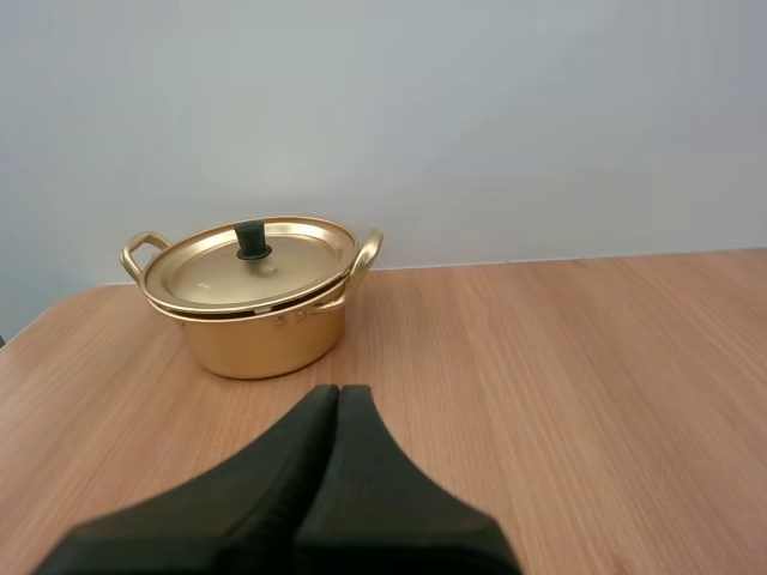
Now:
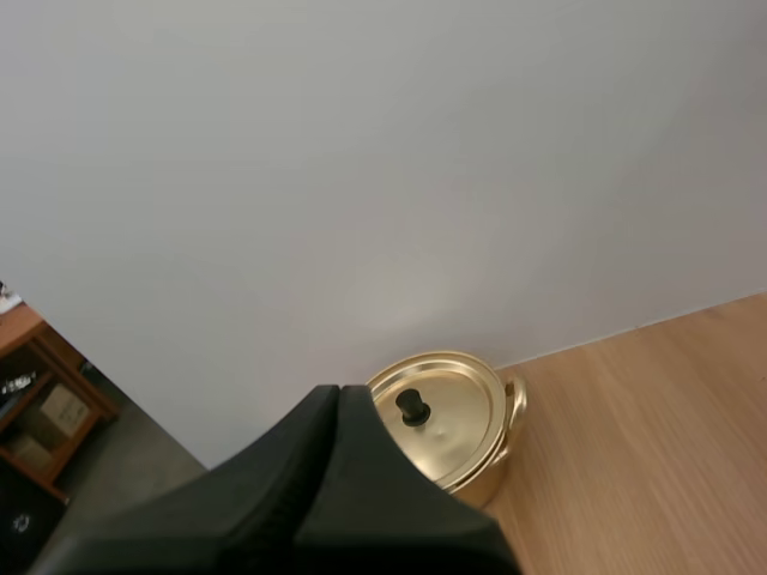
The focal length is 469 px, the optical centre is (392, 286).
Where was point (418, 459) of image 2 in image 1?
[239, 284]
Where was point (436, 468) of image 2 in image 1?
[257, 292]
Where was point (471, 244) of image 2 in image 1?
[368, 106]
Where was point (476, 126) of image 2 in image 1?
out of view
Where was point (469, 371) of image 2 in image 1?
[326, 236]
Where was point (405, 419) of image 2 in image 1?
[240, 253]
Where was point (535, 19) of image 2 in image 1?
out of view
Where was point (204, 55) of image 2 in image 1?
out of view
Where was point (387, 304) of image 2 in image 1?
[262, 152]
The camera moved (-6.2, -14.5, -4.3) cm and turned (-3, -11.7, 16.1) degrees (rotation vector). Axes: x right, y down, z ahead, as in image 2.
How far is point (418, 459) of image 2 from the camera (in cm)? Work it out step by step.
In image 1: (239, 284)
Lens distortion: small
With the camera's turn undone = (239, 284) rotated by (3, 11.7, -16.1) degrees = (340, 288)
Shift in y = 288 - 459 = -171 px
Pixels from centre = 288 - 286 = 2 px
Depth = (focal length × move down - pixels from centre × move ahead) / shift = (469 × (-14.5) - 2 × (-4.3)) / (-171) = (-6800.5 - (-8.6)) / (-171) = -6791.9 / (-171) = 39.7 cm
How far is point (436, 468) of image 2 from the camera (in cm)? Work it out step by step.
In image 1: (257, 292)
Lens distortion: small
With the camera's turn undone = (257, 292) rotated by (3, 11.7, -16.1) degrees = (358, 291)
Shift in y = 291 - 468 = -177 px
Pixels from centre = 291 - 286 = 5 px
Depth = (focal length × move down - pixels from centre × move ahead) / shift = (469 × (-14.5) - 5 × (-4.3)) / (-177) = (-6800.5 - (-21.5)) / (-177) = -6779 / (-177) = 38.3 cm
